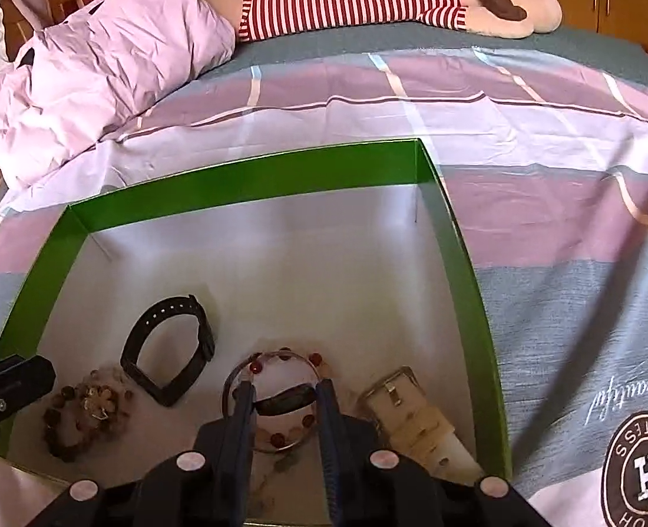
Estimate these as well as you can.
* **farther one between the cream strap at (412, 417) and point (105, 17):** point (105, 17)
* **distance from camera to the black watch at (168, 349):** 22.5 centimetres
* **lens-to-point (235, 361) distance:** 21.2 centimetres
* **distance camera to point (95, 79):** 46.6 centimetres
